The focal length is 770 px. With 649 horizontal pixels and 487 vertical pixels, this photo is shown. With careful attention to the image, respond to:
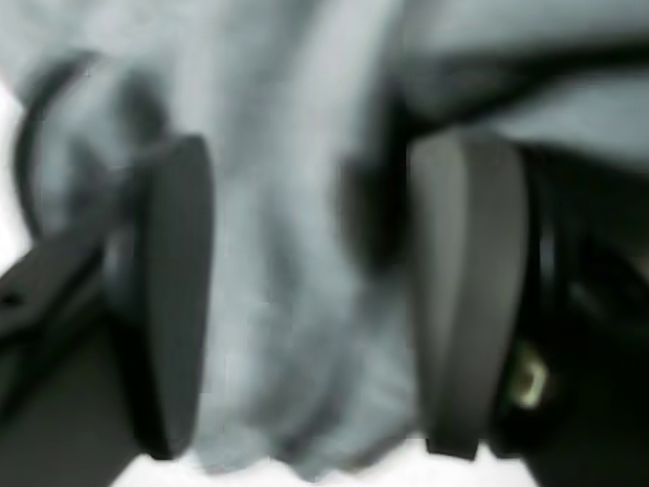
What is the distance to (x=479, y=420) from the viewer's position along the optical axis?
91 millimetres

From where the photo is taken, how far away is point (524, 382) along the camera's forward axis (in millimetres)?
91

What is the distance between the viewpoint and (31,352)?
79 millimetres

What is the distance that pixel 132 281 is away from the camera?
0.09m

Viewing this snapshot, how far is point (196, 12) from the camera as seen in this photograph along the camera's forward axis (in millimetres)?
145

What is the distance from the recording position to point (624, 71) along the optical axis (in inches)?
3.88

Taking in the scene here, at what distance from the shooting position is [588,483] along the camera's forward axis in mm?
87

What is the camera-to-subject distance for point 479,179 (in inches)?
3.56

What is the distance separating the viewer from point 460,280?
0.290 feet
